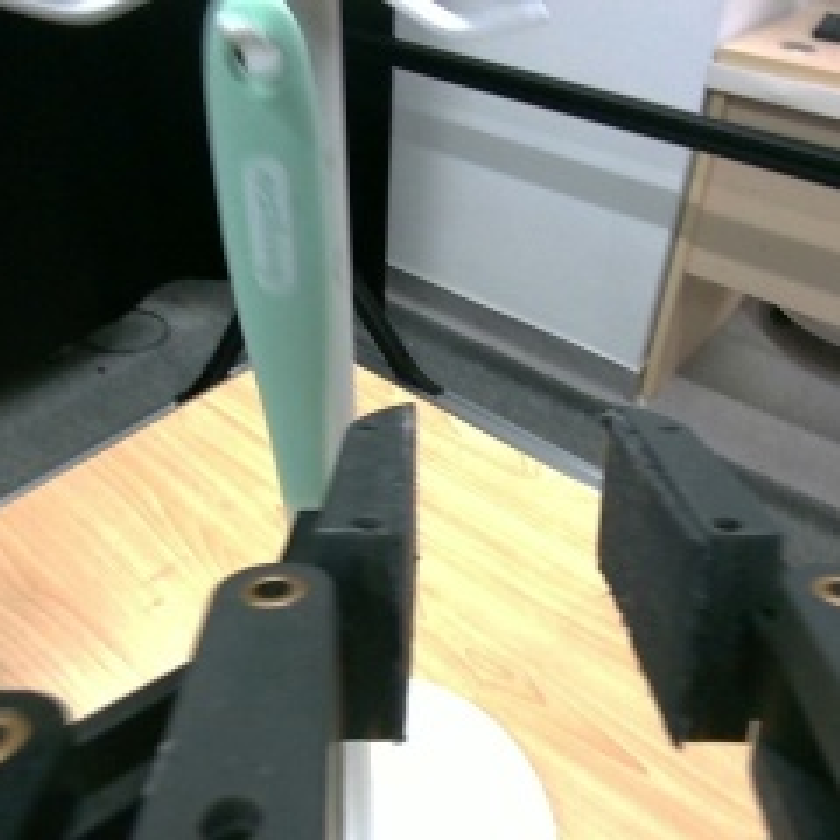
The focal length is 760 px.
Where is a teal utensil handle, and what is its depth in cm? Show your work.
Location: (281, 225)
Edge pixels: (227, 262), (345, 242)
Size in pixels = sqrt((345 - 227)^2 + (262 - 242)^2) = 120 px
Physical size ≈ 1.9 cm
Distance = focal length * physical size / size in pixels = 760 * 1.9 / 120 = 12.0 cm
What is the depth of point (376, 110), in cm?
148.2
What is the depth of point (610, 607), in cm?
53.6
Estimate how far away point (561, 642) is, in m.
0.512
